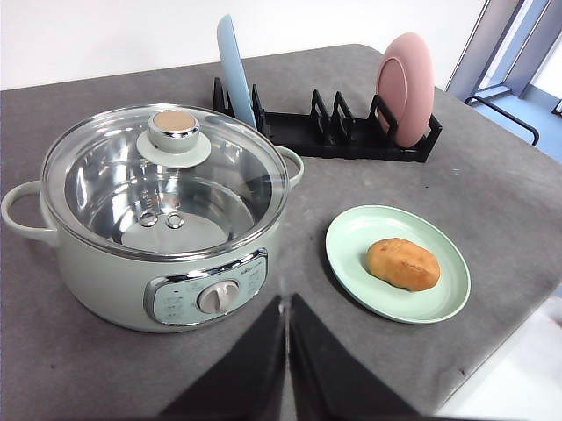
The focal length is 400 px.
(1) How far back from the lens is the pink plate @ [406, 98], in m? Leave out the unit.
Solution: 0.669
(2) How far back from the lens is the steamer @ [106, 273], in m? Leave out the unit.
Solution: 0.348
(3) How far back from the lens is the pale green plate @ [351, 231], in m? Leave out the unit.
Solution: 0.598
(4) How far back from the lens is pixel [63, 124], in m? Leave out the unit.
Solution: 0.662
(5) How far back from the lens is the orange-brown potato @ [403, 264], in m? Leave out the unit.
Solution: 0.509
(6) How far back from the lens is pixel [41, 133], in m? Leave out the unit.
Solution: 0.633
